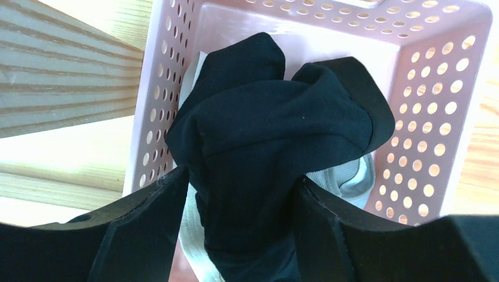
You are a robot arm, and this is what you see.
Query: A card covers exactly one half of the image, left or right. Which half must it be if the grey briefs at (354, 177) is showing?
Result: left
Query: With columns numbered from the left edge, is the column shift that would bring the pink basket at (436, 88) to the centre negative or positive?
Result: negative
Query: Which half of the picture would contain the part of the pink basket at (436, 88), left or right, after a flip that keeps the left and right edges where they are?
Result: right
Query: When pixel columns are numbered from the right, which object has the smaller column index, the black briefs at (276, 135) or the grey briefs at (354, 177)?
Result: the grey briefs
Query: Subtracting the camera distance of the grey briefs at (354, 177) from that of the black briefs at (276, 135), is the result positive or negative?
Result: negative
